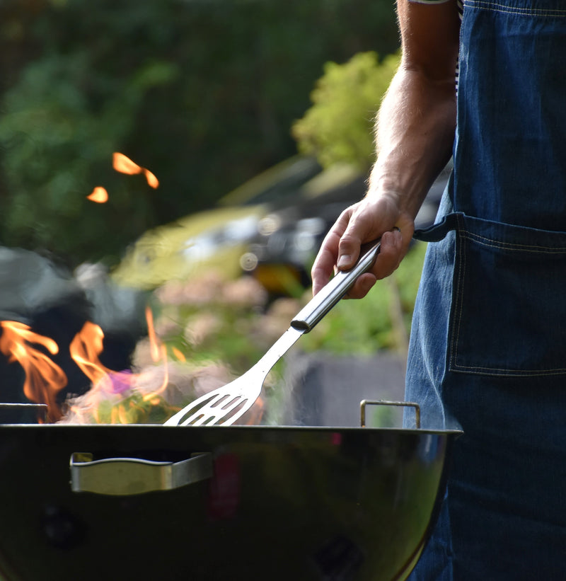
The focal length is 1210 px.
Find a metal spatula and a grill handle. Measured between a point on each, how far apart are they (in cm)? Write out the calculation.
Metal spatula: at (253, 378), depth ≈ 152.6 cm
Grill handle: at (135, 473), depth ≈ 130.4 cm
Difference across the image ≈ 15.0 cm
Depth difference = 152.6 - 130.4 = 22.2 cm
Distance = sqrt(difference across the image^2 + depth difference^2) = sqrt(15.0^2 + 22.2^2) = 26.8 cm
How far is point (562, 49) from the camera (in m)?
1.584
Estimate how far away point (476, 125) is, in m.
1.647
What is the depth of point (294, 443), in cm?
133.4
